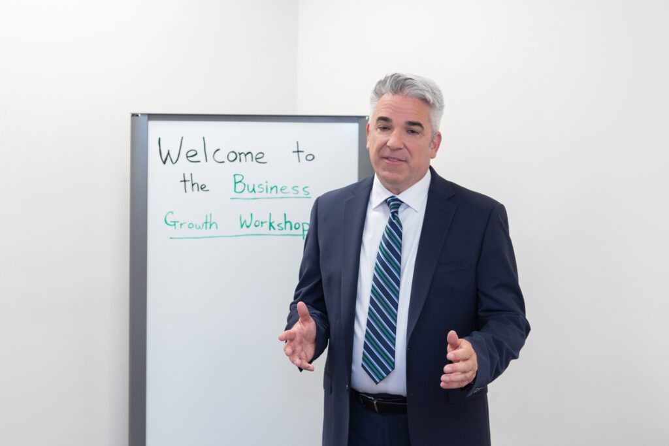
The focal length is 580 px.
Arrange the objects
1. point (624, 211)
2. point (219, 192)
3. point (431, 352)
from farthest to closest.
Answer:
1. point (219, 192)
2. point (624, 211)
3. point (431, 352)

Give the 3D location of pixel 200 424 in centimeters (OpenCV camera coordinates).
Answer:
(-47, 71, 205)

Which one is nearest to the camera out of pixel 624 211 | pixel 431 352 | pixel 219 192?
pixel 431 352

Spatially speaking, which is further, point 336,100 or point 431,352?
point 336,100

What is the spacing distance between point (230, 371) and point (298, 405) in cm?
29

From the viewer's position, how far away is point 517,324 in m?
1.38

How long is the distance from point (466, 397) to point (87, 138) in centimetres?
158

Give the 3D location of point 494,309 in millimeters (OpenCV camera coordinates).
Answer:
(386, 209, 1393)

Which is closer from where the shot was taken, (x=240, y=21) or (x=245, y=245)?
(x=245, y=245)

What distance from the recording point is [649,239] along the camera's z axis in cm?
165

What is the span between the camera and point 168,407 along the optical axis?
2029 mm

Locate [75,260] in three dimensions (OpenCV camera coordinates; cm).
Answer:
(-94, 14, 210)

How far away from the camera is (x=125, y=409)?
7.30ft

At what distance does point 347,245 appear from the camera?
1526 mm

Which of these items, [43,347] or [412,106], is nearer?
[412,106]

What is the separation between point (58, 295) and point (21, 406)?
15.7 inches

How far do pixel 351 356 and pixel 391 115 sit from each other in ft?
2.05

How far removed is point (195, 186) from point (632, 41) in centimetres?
145

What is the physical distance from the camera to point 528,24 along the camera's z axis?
1902 mm

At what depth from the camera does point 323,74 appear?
8.53 feet

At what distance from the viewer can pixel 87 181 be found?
6.91 feet

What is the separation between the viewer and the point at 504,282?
140 cm

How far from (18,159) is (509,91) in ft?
5.52
